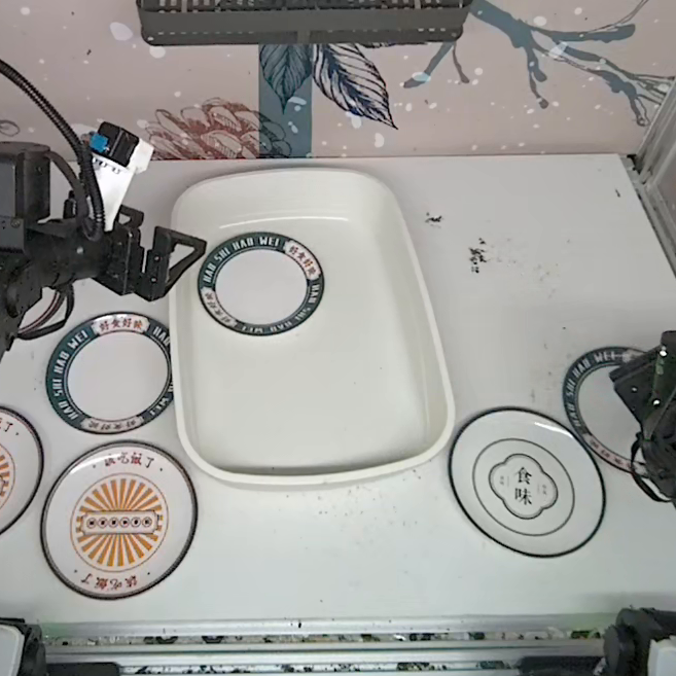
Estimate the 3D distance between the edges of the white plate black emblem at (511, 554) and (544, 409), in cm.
18.0
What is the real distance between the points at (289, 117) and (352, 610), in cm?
72.1
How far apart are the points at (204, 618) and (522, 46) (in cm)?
88.7
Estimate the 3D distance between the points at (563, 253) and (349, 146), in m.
0.375
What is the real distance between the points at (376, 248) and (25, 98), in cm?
60.8
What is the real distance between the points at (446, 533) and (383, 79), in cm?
66.2
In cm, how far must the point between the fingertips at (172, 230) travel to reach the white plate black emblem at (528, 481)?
51.7
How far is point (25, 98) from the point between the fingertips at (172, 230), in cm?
20.2
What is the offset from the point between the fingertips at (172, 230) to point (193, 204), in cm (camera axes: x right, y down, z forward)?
-0.2, -3.8, 30.7
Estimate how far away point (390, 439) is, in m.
0.923
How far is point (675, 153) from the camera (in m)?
1.211
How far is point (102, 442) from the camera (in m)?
0.921
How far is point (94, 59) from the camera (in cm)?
112.7
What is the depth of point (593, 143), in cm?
123.4
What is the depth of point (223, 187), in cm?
108.4
